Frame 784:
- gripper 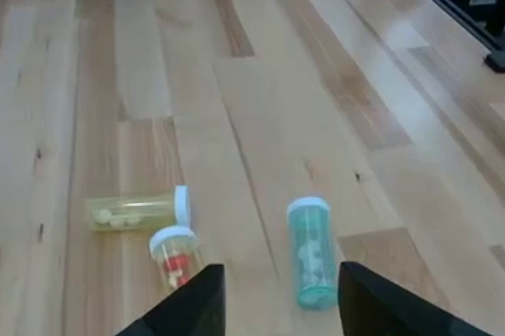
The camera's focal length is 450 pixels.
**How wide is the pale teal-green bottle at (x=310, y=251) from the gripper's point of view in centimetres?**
2.5 cm

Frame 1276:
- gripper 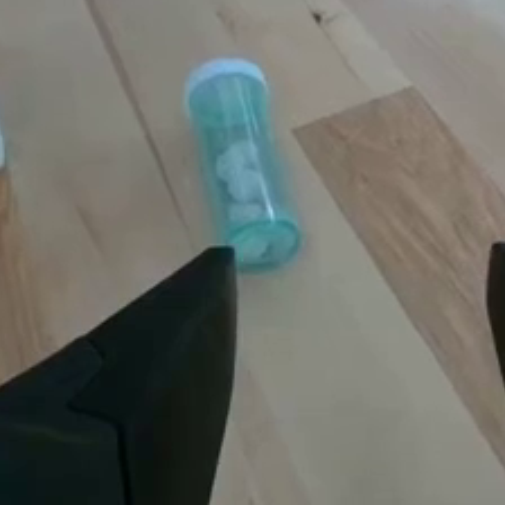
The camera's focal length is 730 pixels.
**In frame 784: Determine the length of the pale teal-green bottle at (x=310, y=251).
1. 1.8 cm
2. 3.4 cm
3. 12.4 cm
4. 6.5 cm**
4.

